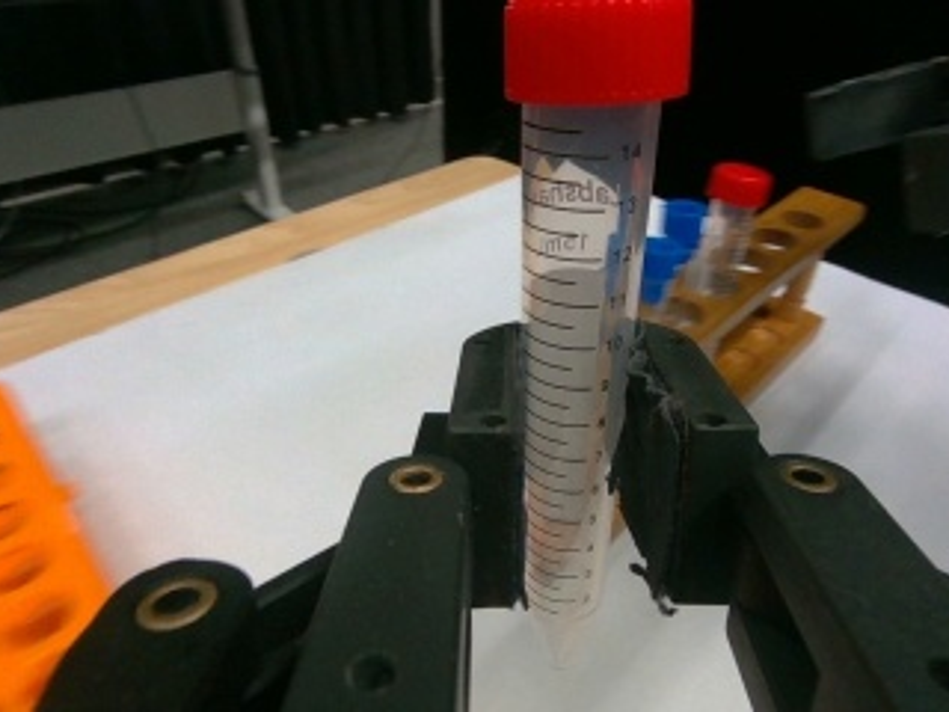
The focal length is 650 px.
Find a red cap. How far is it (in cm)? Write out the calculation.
Pixel: (597, 51)
Edges: (505, 53), (689, 53)
Apparent size = 689 − 505 = 184 px
Physical size ≈ 1.8 cm
Distance from the camera = focal length × physical size / apparent size = 650 × 1.8 / 184 = 6.4 cm
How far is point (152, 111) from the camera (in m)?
1.541
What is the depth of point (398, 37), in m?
2.363
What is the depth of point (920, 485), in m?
0.299
